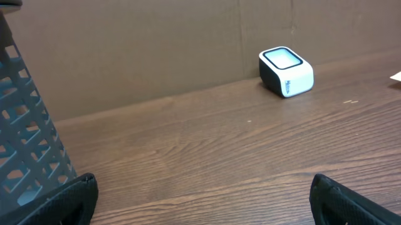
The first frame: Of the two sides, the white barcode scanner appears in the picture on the right.
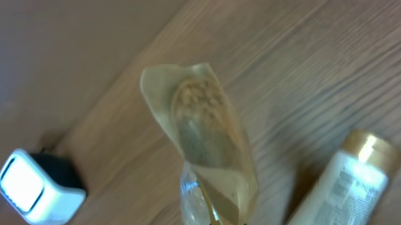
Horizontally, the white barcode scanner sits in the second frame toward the left.
